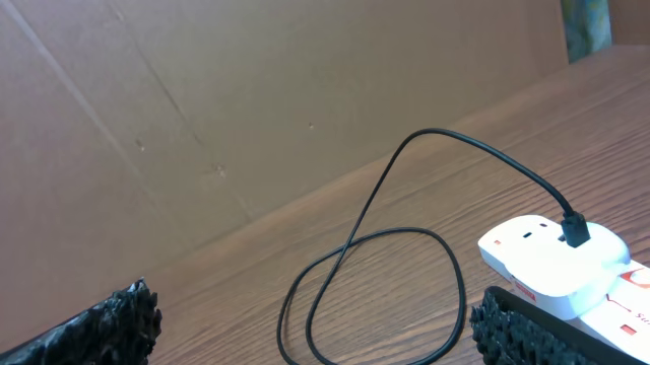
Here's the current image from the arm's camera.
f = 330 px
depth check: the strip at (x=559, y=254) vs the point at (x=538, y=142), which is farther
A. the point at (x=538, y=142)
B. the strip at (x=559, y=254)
A. the point at (x=538, y=142)
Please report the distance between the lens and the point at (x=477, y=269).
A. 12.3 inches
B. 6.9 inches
A. 12.3 inches
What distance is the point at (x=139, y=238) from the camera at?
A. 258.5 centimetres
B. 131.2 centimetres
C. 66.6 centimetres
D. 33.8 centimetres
C. 66.6 centimetres
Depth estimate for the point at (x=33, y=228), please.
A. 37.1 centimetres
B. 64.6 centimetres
B. 64.6 centimetres
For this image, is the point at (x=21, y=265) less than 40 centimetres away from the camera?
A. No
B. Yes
A. No
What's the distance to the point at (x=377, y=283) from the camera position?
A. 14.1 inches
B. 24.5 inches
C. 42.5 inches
A. 14.1 inches
